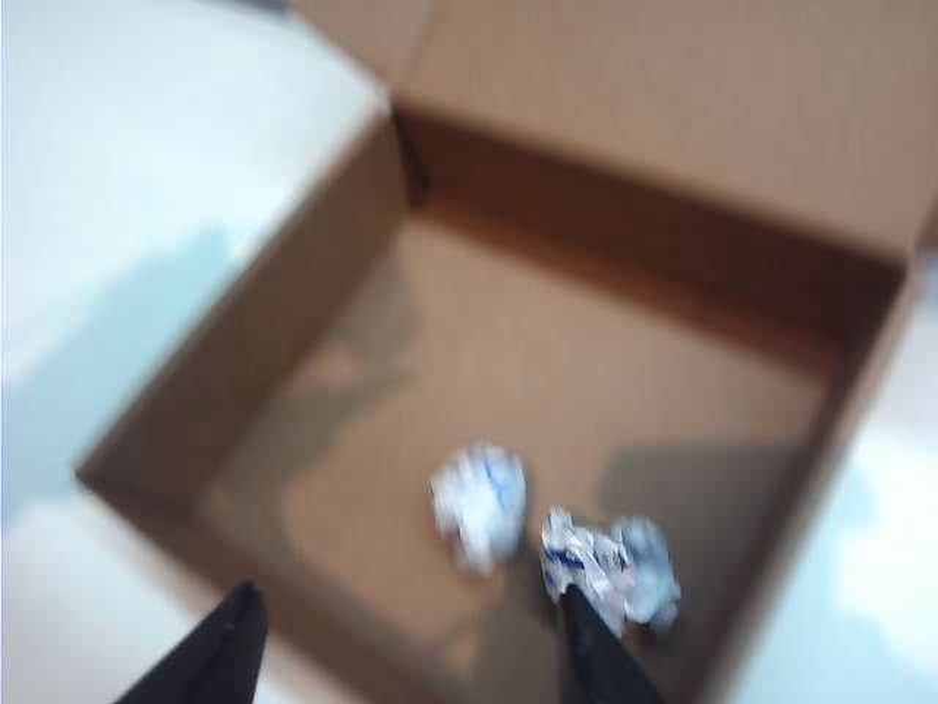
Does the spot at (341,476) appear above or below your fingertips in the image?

Above

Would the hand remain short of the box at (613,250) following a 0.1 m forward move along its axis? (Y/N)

Y

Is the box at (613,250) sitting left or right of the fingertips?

Right

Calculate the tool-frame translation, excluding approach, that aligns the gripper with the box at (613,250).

0.061 m to the right, then 0.026 m down

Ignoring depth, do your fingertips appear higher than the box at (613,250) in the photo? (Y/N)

N

